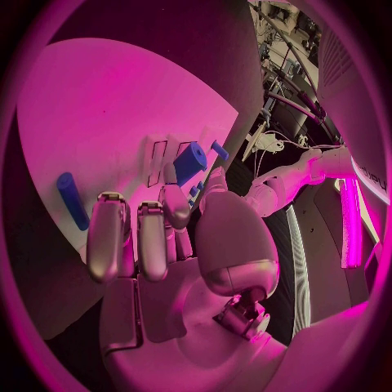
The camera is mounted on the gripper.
- Work out how far pixel (x=148, y=198) is from the camera's viewpoint. Answer in metres. No need to be exact.
- 0.17 meters
- Is distance camera to pixel (x=253, y=82) smaller than 0.14 meters?
- no
- Which is nearer to the camera, would you say: pixel (x=169, y=153) or pixel (x=100, y=185)?
- pixel (x=100, y=185)
- Is pixel (x=168, y=159) in front of pixel (x=286, y=216), as seen from the camera?
- yes
- Estimate depth: pixel (x=135, y=116). Answer in metres. No need to be exact.
- 0.08 meters
- Estimate the distance that separates pixel (x=148, y=198) and pixel (x=100, y=185). Answer in metres. No need to be exact.
- 0.09 meters
